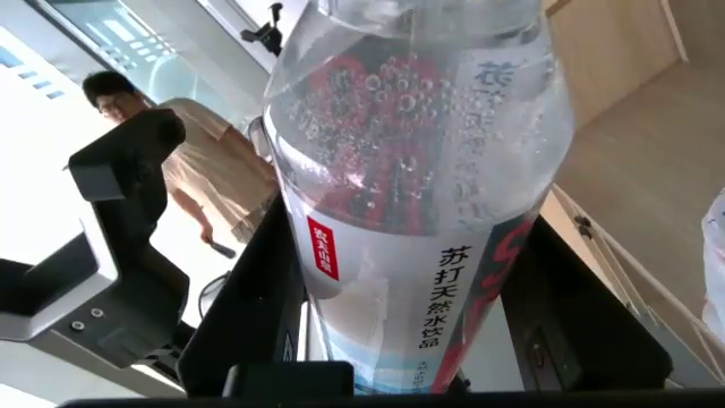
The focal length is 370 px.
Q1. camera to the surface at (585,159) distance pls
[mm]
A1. 770 millimeters

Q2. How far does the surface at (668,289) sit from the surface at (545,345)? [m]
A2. 0.573 meters

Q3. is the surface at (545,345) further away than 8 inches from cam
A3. no

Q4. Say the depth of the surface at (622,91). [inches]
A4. 28.9 inches

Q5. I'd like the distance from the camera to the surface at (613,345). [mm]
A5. 70 millimeters

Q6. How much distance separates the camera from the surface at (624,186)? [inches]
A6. 26.0 inches

